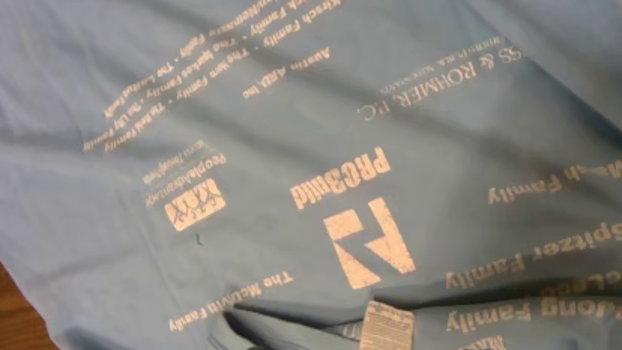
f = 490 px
In this image, the depth of the spot at x=547, y=314 is roughly 21.5 cm.
The picture puts the spot at x=541, y=190 at a depth of 20.5 cm.
The range from the camera to the spot at x=122, y=9 is 27.4 cm.
The actual distance between the spot at x=547, y=314 and the spot at x=373, y=38 is close to 15.2 cm.
The spot at x=373, y=38 has a depth from the camera of 22.1 cm.
